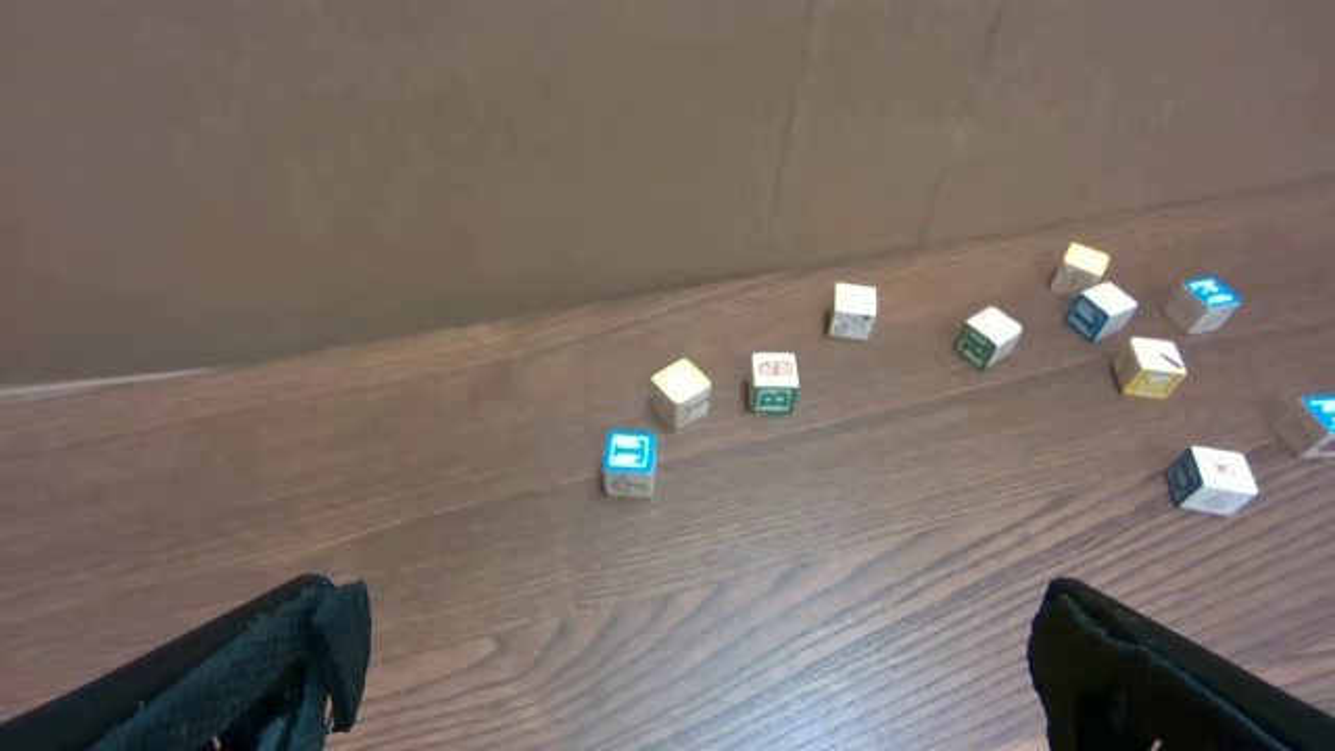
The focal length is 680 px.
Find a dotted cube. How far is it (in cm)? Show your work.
Position in the image: (633, 445)
Opposite edges: (629, 430), (629, 497)
Apparent size = 497 - 430 = 67 px
True size: about 4.2 cm
Depth = focal length * true size / apparent size = 680 * 4.2 / 67 = 42.6 cm
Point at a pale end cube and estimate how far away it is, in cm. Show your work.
Position in the image: (1212, 482)
Opposite edges: (1208, 511), (1217, 449)
Apparent size = sqrt((1217 - 1208)^2 + (511 - 449)^2) = 63 px
True size: about 3.9 cm
Depth = focal length * true size / apparent size = 680 * 3.9 / 63 = 42.1 cm
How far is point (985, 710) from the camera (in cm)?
35.1
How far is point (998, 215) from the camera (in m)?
0.603
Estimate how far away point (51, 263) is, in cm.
45.9
